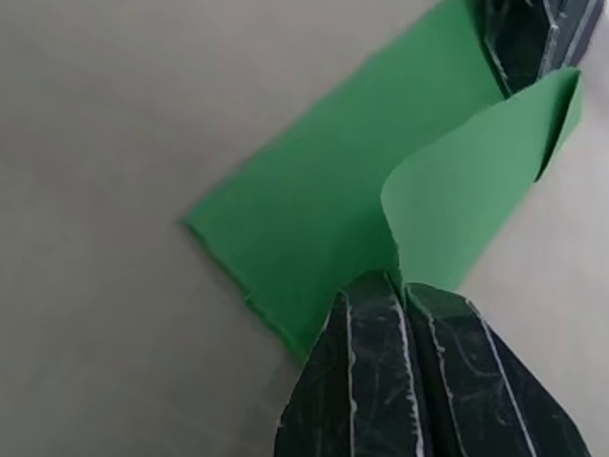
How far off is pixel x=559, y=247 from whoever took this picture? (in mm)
roughly 152 millimetres
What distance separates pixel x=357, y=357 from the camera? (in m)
roughly 0.073 metres
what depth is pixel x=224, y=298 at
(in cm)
roughly 9.5 centimetres
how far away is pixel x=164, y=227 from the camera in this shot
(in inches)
roughly 3.6 inches
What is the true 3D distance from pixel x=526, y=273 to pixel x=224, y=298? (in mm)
roughly 75 millimetres
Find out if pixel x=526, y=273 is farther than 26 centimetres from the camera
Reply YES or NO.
NO
